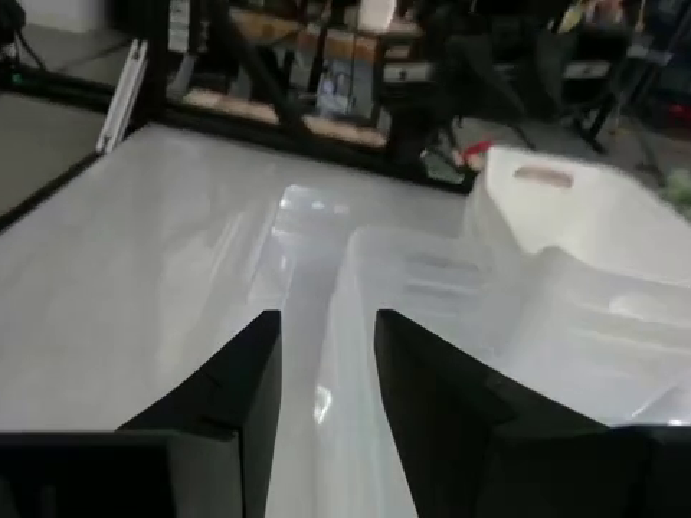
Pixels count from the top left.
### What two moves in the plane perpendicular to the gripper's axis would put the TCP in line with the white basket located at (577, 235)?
Right by 269 millimeters, down by 84 millimeters

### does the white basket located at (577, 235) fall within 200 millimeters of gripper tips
No

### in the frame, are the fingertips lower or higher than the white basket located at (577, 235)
Lower

